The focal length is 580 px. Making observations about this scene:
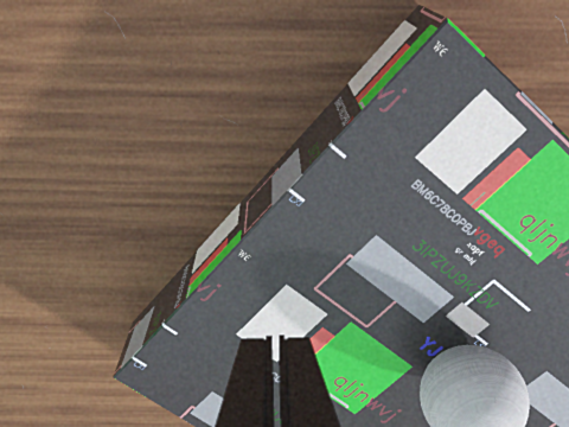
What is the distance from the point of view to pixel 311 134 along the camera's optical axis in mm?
229

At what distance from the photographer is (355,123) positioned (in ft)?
0.649

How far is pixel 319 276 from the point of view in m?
0.224

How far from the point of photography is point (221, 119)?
238 millimetres

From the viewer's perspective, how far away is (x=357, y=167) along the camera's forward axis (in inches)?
8.07

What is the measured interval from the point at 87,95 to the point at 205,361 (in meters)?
0.121

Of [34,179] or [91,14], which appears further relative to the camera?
[34,179]

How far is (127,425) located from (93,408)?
21mm

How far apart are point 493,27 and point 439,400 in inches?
5.62

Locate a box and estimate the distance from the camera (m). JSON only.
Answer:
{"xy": [415, 254], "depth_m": 0.221}

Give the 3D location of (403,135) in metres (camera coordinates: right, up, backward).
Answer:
(0.041, 0.027, -0.200)

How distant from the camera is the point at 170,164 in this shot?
0.809 feet

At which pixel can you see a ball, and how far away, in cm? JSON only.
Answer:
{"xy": [473, 389], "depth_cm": 20.9}

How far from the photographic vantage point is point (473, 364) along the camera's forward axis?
21.4 cm

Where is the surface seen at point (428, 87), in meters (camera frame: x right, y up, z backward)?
(0.048, 0.042, -0.193)

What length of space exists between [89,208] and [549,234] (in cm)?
19.0

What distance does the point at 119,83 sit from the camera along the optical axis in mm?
231
